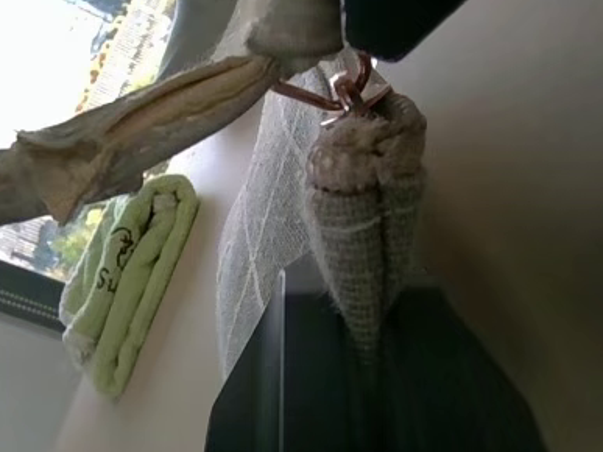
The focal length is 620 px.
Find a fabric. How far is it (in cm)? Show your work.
Location: (114, 290)
Edge pixels: (83, 368), (161, 176)
Apparent size = √((161 - 83)² + (368 - 176)²) = 207 px
Actual size ≈ 13.5 cm
Distance from the camera = focal length · actual size / apparent size = 620 · 13.5 / 207 = 40.4 cm
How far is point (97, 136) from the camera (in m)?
0.08
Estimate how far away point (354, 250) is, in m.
0.07
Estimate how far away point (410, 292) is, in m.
0.07
